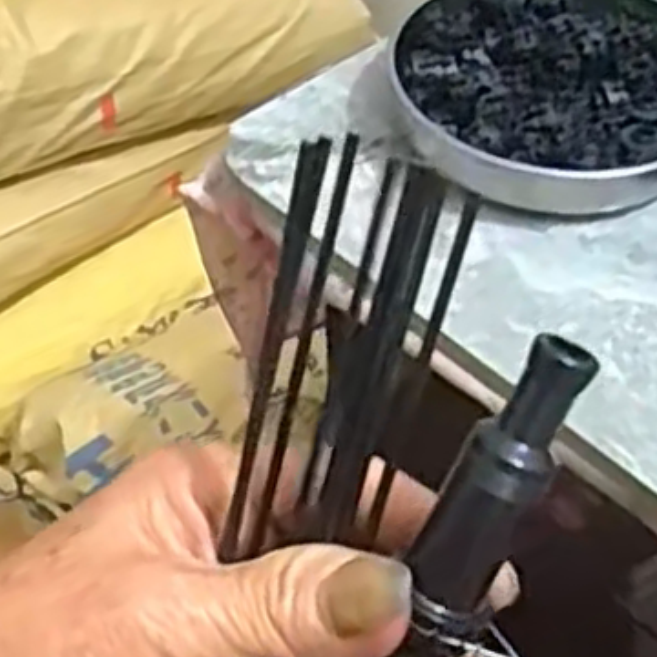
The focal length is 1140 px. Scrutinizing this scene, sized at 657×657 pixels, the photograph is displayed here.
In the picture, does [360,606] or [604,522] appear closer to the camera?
[360,606]

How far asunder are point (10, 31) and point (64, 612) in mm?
963

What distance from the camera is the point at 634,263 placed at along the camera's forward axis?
17.57 inches

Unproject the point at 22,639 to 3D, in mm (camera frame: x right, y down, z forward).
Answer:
(-62, 63, 229)

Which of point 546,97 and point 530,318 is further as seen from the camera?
point 546,97

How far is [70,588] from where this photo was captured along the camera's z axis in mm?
232

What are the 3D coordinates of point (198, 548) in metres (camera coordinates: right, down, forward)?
(-0.028, 0.048, 0.247)

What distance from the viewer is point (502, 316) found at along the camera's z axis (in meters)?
0.42

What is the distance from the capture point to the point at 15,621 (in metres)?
0.23

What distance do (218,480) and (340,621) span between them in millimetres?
49

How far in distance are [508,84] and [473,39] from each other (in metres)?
0.03

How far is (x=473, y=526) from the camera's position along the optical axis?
22.2 cm

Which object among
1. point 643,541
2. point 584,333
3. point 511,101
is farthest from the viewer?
point 643,541

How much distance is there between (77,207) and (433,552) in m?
1.06

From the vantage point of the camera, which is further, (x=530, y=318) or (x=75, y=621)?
(x=530, y=318)

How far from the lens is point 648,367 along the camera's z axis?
1.349ft

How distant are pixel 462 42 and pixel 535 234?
102 mm

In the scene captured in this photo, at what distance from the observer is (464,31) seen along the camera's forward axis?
51.3cm

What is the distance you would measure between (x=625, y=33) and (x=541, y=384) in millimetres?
340

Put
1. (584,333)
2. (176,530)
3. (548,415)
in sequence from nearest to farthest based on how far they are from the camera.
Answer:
(548,415), (176,530), (584,333)

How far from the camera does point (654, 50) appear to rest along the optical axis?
50.7 centimetres

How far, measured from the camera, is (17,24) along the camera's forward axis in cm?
110.3

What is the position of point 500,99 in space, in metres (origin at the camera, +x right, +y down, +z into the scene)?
(0.071, -0.094, 0.479)
